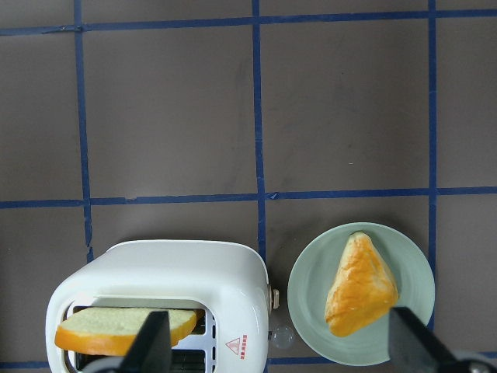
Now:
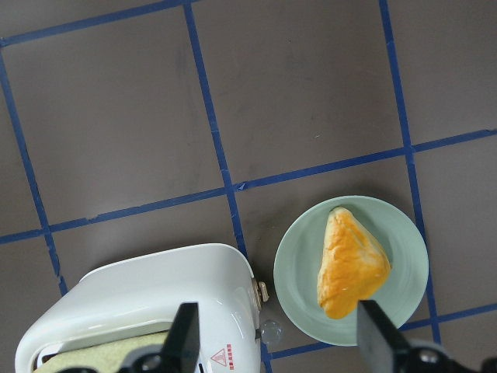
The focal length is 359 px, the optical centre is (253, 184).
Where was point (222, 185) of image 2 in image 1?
[255, 191]
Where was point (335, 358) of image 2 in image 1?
out of view
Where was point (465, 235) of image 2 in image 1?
[472, 281]
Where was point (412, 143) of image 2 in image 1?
[438, 186]
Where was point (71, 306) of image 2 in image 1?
[109, 272]
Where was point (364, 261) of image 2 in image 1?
[376, 286]
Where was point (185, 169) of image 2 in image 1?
[225, 171]
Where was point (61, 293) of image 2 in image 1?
[87, 263]
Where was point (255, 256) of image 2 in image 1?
[274, 263]
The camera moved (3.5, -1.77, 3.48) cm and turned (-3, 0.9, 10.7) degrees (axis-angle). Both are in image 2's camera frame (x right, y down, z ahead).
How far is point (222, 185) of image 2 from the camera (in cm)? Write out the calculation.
Same point in image 1: (255, 191)
Lens distortion: small
With the camera's turn undone = (255, 191) rotated by (3, -0.9, -10.7) degrees = (249, 172)
Parallax in x = 249 − 222 = 27 px
Pixels from centre = 249 − 253 = -4 px
Depth = (focal length × move right − pixels from centre × move ahead) / parallax = (359 × 3.5 − (-4) × 3.48) / 27 = (1256.5 − (-13.92)) / 27 = 1270.42 / 27 = 47.1 cm
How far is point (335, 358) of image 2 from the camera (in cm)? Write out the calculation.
Same point in image 1: out of view, so can't triangulate
Estimated depth ≈ 50.2 cm
